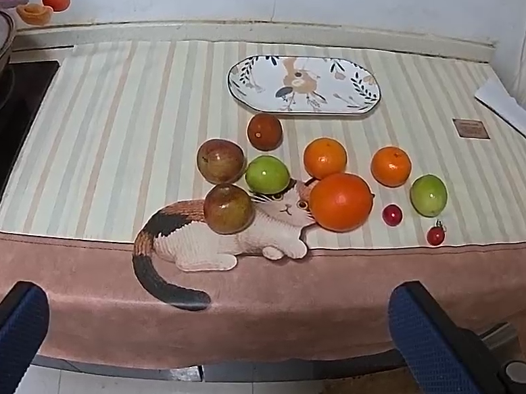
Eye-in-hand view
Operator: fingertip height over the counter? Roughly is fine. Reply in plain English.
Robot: The drop is 366 mm.
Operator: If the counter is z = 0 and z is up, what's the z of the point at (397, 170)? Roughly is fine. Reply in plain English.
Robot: Its height is 35 mm.
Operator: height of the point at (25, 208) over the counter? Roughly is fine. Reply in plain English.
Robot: It's 0 mm up.
